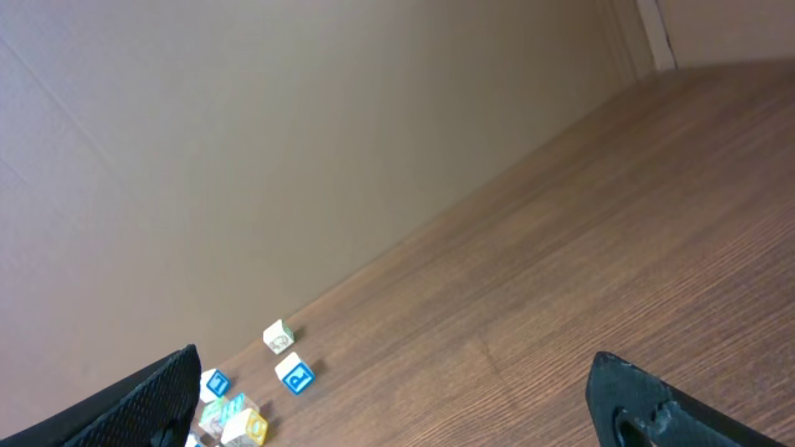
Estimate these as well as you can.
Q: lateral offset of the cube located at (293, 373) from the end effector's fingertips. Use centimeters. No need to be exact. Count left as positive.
11

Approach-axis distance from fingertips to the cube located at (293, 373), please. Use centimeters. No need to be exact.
27

